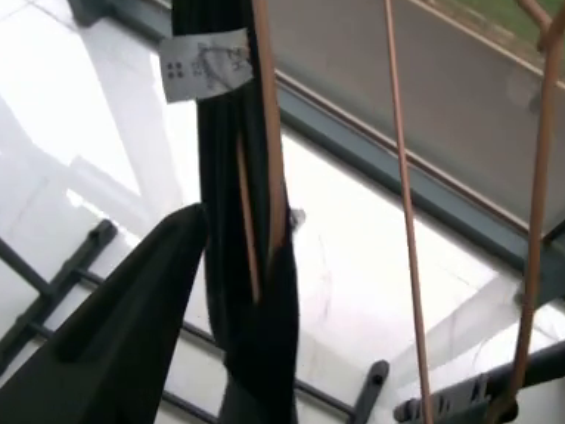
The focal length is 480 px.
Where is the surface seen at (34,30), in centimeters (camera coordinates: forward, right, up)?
(144.6, -68.1, 50.5)

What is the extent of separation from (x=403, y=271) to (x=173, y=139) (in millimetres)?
697

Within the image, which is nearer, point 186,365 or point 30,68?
point 186,365

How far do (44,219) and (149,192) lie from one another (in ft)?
0.78

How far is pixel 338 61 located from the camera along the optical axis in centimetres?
118.6

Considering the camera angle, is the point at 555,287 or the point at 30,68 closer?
the point at 555,287

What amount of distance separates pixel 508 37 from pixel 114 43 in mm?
1080

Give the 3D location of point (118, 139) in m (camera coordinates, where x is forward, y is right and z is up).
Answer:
(1.310, -0.415, 0.186)

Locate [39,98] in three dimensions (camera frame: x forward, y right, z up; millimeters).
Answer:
(1343, -624, 294)

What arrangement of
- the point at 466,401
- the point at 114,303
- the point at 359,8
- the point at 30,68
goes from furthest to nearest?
1. the point at 30,68
2. the point at 359,8
3. the point at 466,401
4. the point at 114,303

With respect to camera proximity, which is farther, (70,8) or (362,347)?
(70,8)

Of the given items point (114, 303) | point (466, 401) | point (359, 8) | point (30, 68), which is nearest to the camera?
point (114, 303)

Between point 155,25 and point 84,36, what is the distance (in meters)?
0.20

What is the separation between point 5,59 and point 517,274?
1490 millimetres

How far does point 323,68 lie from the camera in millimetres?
1234

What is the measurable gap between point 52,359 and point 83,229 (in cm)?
114.2

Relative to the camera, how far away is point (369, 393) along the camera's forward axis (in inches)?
40.53

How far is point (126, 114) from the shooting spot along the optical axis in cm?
134.5

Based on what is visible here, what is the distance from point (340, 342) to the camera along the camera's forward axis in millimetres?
1107

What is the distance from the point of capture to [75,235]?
1.19 metres

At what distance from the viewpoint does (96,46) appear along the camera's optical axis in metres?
1.44

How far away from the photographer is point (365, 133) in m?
1.31

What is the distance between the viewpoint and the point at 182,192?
1.25 meters
